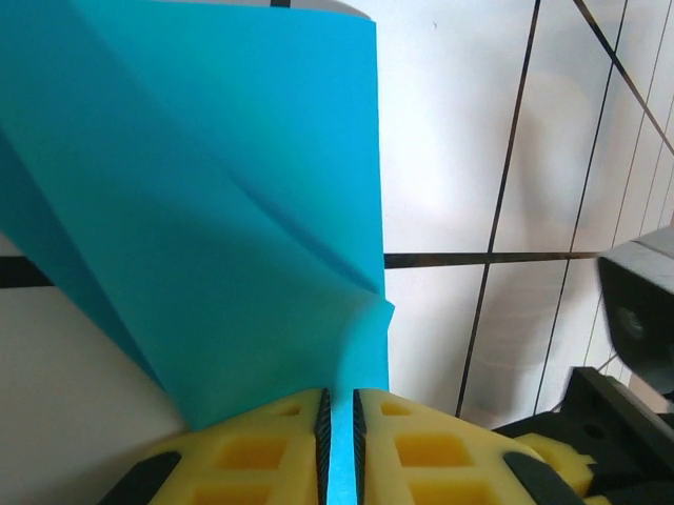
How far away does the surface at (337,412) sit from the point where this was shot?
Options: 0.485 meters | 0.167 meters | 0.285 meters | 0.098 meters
0.098 meters
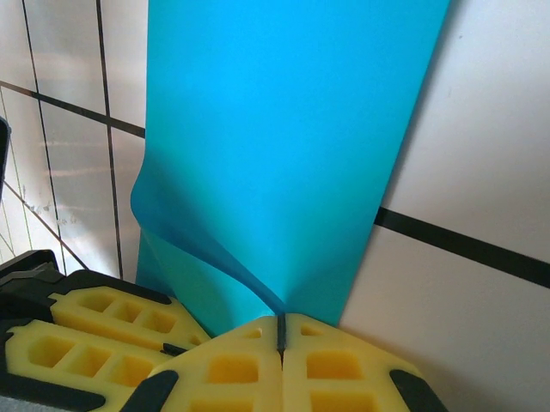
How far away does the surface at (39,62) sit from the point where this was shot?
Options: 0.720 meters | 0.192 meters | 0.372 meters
0.192 meters
